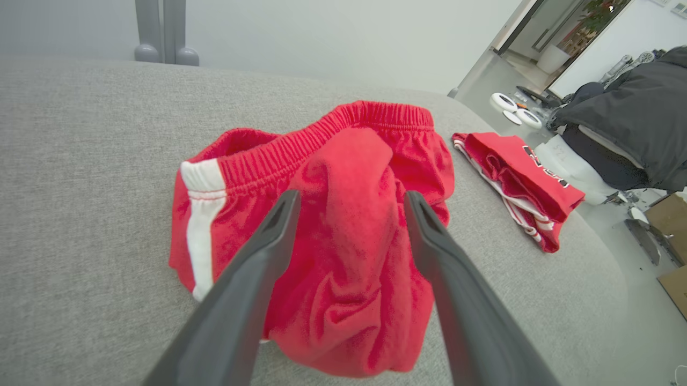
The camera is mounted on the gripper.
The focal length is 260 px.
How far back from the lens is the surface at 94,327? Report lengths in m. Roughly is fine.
I'd estimate 0.12 meters.
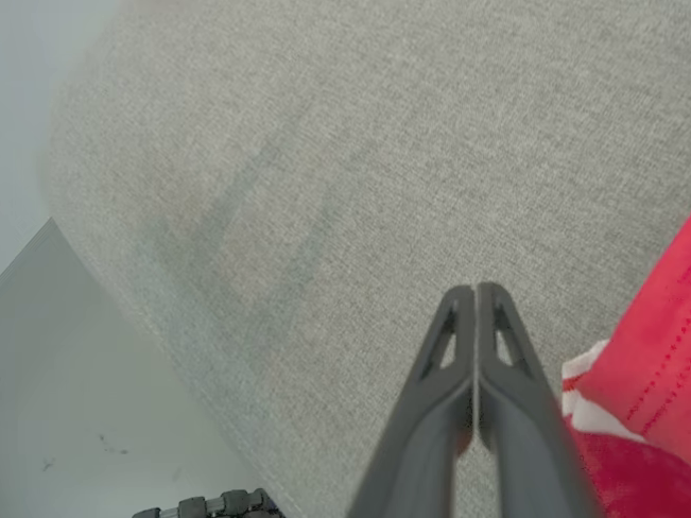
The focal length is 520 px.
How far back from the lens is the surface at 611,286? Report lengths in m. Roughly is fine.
I'd estimate 0.15 meters.
